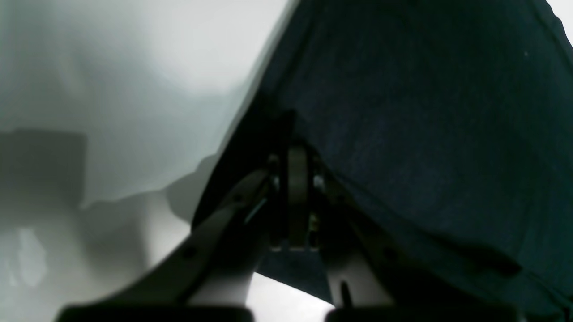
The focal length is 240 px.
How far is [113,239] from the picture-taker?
0.113m

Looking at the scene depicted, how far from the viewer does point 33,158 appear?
0.103 metres

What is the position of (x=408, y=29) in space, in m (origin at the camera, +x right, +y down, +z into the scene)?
(0.080, -0.092, 0.165)

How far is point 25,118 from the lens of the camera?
0.333 feet

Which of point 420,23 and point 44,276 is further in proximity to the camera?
point 420,23

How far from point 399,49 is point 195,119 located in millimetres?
140

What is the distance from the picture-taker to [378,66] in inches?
6.32

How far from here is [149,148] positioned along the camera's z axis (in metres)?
0.116

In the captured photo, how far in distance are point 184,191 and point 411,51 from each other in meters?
0.169

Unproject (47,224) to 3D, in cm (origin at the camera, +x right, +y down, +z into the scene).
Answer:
(-10.7, 2.7, 10.5)

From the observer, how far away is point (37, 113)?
10.3 cm

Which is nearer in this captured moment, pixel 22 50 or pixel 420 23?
pixel 22 50

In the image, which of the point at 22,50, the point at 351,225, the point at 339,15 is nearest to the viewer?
the point at 351,225

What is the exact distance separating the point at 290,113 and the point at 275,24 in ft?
0.165

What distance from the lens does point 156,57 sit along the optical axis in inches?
4.55

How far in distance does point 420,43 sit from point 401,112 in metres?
0.053

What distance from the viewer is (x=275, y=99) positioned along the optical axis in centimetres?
13.6

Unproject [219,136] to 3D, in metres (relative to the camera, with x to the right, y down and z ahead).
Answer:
(-0.038, -0.014, 0.127)

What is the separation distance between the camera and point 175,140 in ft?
0.393

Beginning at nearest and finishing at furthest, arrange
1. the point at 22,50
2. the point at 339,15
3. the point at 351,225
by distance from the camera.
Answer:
1. the point at 351,225
2. the point at 22,50
3. the point at 339,15

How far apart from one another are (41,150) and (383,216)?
179mm

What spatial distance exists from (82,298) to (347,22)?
0.662 ft

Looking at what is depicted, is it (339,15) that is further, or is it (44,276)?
(339,15)
